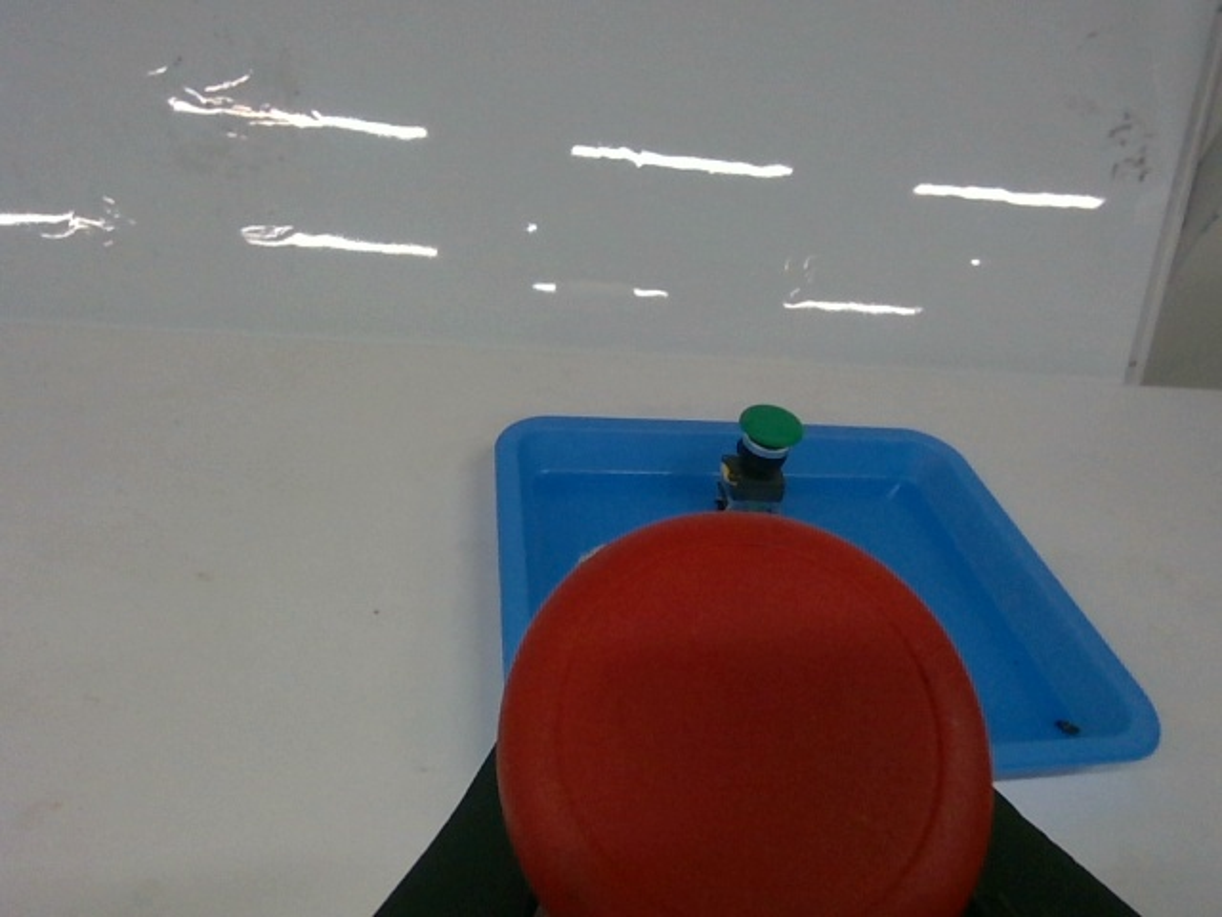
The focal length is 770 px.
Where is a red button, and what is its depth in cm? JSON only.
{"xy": [745, 726], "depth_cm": 6.3}
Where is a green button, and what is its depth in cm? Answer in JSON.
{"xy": [770, 425], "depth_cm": 44.3}
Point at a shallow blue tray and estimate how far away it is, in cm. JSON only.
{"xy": [583, 482], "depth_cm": 49.0}
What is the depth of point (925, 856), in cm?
5.8
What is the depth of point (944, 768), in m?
0.061
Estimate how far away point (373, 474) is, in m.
0.477
